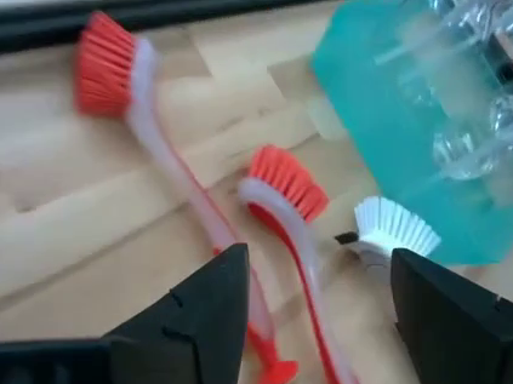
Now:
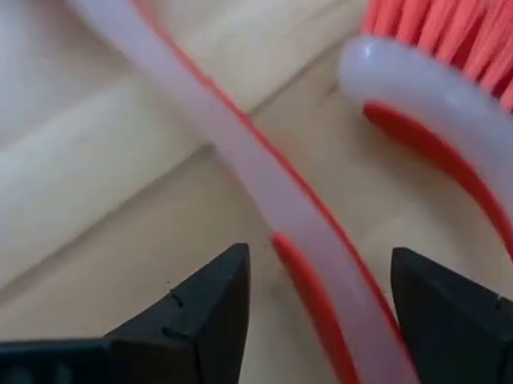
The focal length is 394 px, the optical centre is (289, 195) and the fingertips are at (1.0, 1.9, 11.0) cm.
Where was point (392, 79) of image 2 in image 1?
[260, 195]
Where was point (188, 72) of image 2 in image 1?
[180, 164]
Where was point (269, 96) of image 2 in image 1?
[212, 186]
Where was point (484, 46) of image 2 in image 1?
[293, 188]
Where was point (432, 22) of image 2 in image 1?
[277, 176]
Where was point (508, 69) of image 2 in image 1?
[299, 198]
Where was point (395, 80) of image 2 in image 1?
[262, 195]
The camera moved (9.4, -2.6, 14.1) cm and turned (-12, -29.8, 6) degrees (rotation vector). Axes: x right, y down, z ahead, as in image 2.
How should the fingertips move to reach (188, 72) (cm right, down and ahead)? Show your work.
Same point in image 1: (180, 164)
Lens distortion: small
Without the rotation = (180, 164) rotated by (12, 29.8, -6) degrees = (383, 78)
Disparity in x = 383 − 188 = 195 px
Pixels from centre = 383 − 289 = 94 px
Depth = (focal length × move right − pixels from centre × move ahead) / disparity = (394 × 9.4 − 94 × 14.1) / 195 = (3703.6 − 1325.4) / 195 = 2378.2 / 195 = 12.2 cm
Right of the camera = (x − centre x) × depth / focal length = (188 − 289) × 12.2 / 394 = -3.1 cm
Down from the camera = (y − centre y) × depth / focal length = (72 − 195) × 12.2 / 394 = -3.8 cm
From the fingertips = (right, down, depth) − fingertips = (-3.1, -3.8, 12.2) − (1.0, 1.9, 11.0) = (-4.1, -5.7, 1.2) cm
If I closed now, would that point be between the fingertips? no
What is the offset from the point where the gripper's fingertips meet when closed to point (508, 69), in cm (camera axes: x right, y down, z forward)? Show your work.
Same point in image 1: (299, 198)
Lens distortion: small, but there's too little parallax to triangulate reliably
Estimated depth ≈ 10.7 cm
Right of the camera = (x − centre x) × depth / focal length = (508 − 289) × 10.7 / 394 = 5.9 cm
Down from the camera = (y − centre y) × depth / focal length = (69 − 195) × 10.7 / 394 = -3.4 cm
From the fingertips = (right, down, depth) − fingertips = (5.9, -3.4, 10.7) − (1.0, 1.9, 11.0) = (4.9, -5.3, -0.3) cm
If I closed now, would that point be between the fingertips? no
